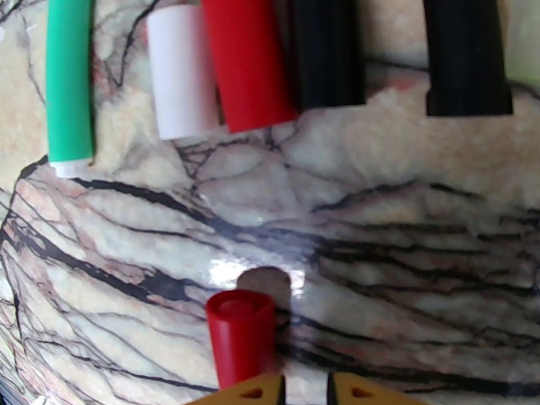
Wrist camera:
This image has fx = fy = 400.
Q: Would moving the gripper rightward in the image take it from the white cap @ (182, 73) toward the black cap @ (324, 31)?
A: Yes.
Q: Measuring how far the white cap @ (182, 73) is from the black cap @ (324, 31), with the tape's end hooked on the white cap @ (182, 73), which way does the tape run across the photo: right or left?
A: Right.
